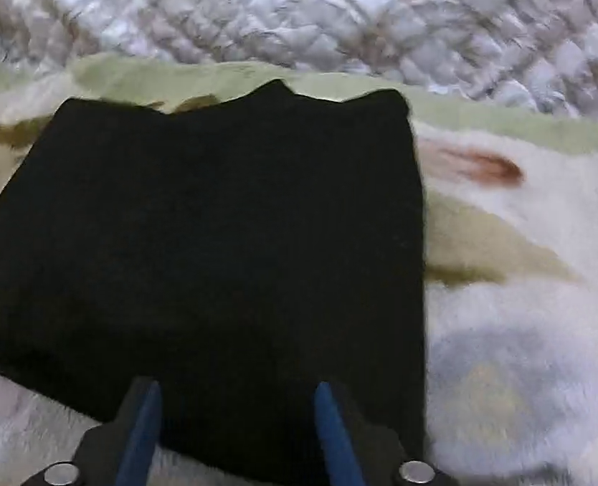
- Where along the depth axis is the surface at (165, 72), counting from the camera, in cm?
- 36.0 centimetres
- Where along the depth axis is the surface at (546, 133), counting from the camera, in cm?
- 28.8 centimetres
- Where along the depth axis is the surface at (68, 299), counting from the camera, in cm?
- 14.7 centimetres
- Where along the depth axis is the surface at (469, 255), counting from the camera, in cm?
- 19.2 centimetres
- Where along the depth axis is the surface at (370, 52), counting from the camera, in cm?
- 35.2 centimetres
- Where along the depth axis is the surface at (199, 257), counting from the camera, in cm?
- 16.8 centimetres
